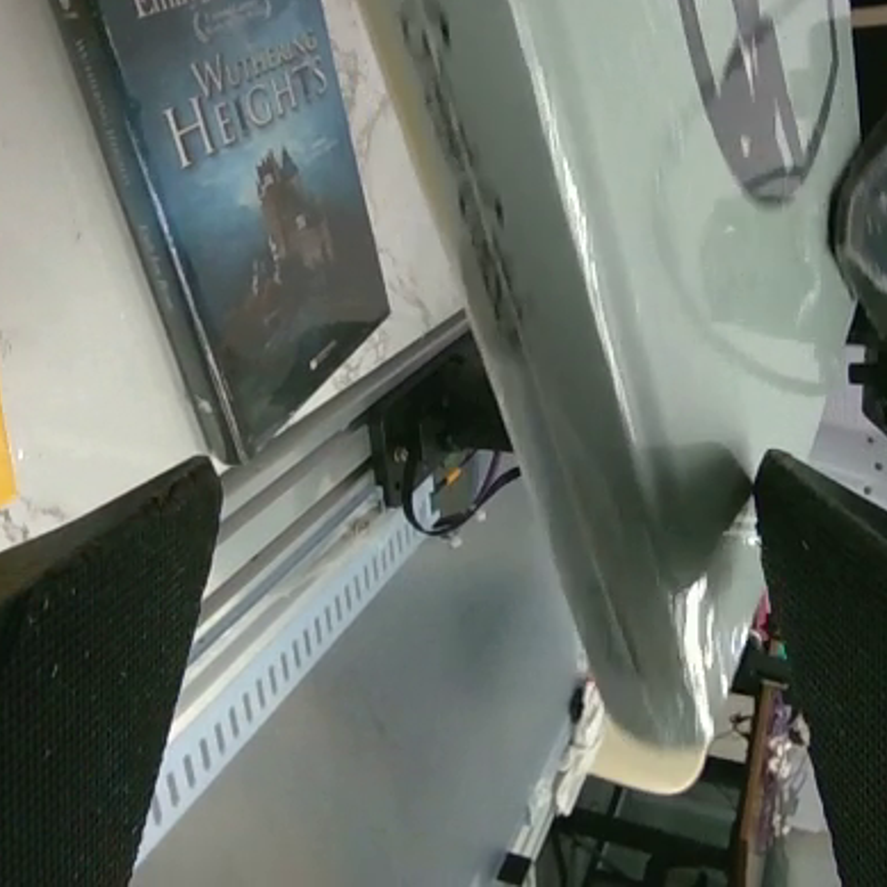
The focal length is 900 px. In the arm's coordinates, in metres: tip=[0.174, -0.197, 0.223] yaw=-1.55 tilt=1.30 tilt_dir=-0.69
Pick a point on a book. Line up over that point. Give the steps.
Book: at (194, 33)
Where the gripper would land: (480, 455)
Error right in the image ≈ 0.151 m (as if seen from straight overhead; perspective puts the point's pixel left of the landing spot)
Error up in the image ≈ 0.132 m
Image right, in the arm's axes = (cos(yaw), sin(yaw)) = (cos(-1.55), sin(-1.55)) = (0.021, -1.000)
Image up, in the arm's axes = (-sin(yaw), cos(yaw)) = (1.000, 0.021)
Move = error right × image right + error up × image up = 0.151 × (0.021, -1.000) + 0.132 × (1.000, 0.021) = (0.135, -0.148) m
Target = tip + move = (0.174, -0.197) + (0.135, -0.148) = (0.309, -0.345) m
Length of the move = √(0.135² + (-0.148)²) = 0.200 m
Lined up already (within 0.02 m)? 0.200 ≥ 0.02, so no
